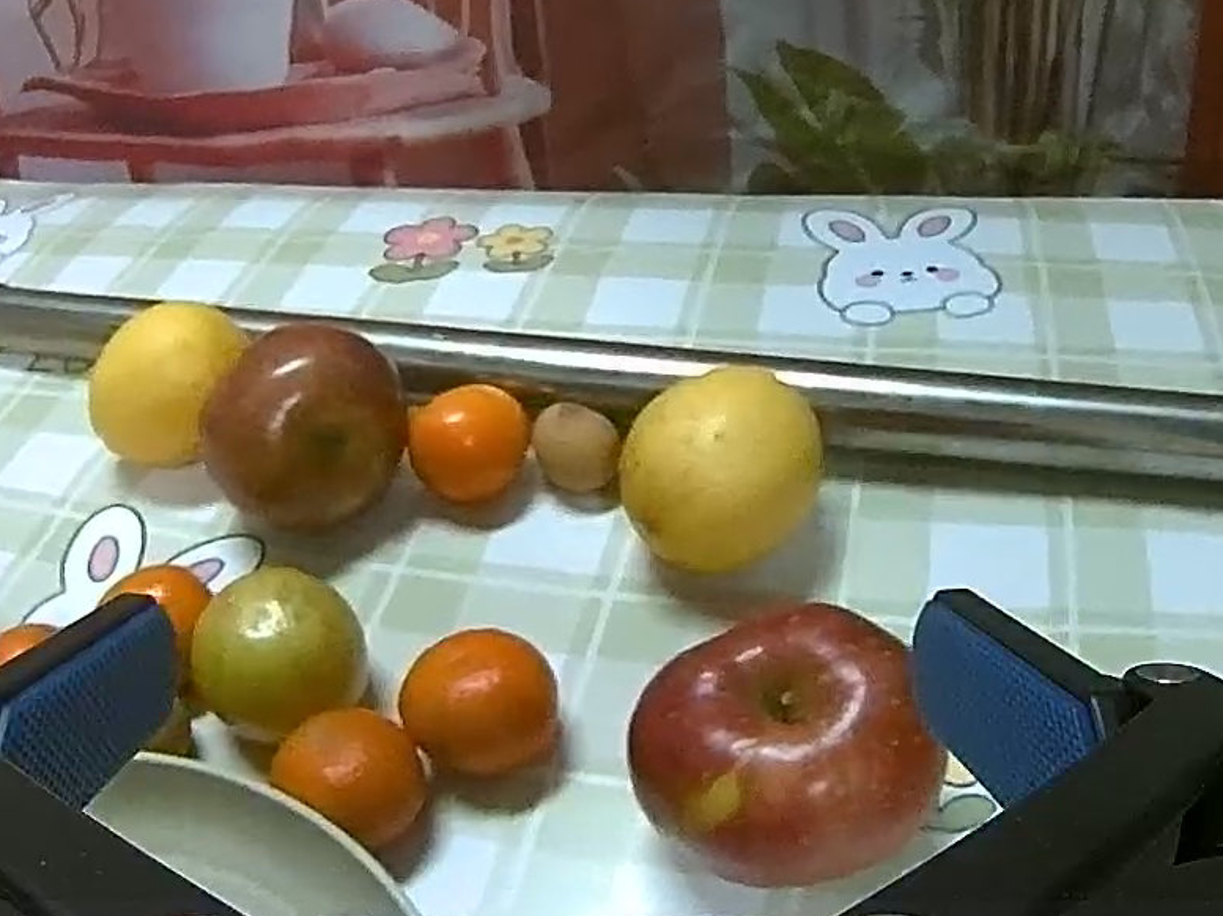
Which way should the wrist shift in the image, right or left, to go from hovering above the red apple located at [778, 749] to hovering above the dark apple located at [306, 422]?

Left

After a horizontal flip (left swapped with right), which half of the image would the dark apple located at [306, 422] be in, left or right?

Right

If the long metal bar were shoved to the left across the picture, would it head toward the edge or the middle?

The middle

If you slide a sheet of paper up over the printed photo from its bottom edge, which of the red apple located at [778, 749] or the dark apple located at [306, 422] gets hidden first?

The red apple

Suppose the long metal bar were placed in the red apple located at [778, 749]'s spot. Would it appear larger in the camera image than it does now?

Yes

